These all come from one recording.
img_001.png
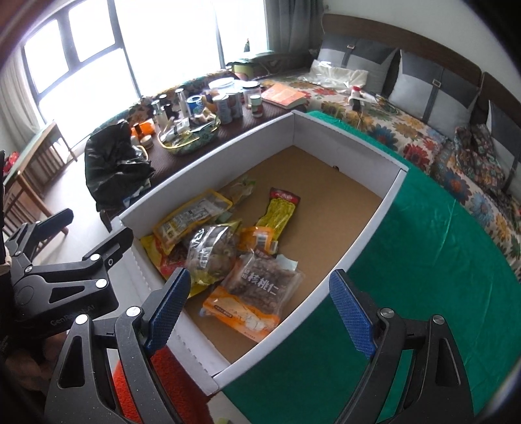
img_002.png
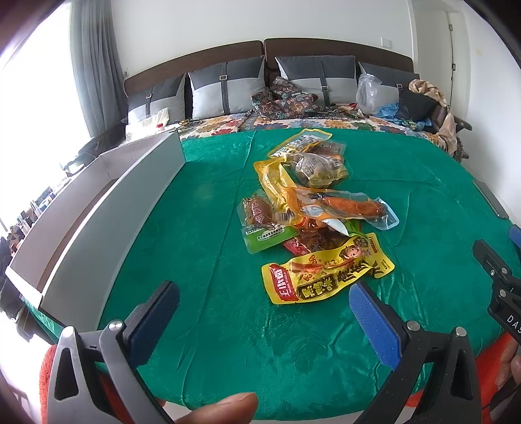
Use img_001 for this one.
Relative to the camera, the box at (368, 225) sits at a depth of 239mm.
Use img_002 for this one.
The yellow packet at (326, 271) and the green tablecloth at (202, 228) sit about 195mm from each other.
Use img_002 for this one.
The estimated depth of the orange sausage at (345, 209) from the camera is 272mm.
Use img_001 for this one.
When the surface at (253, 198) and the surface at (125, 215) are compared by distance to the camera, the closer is the surface at (125, 215).
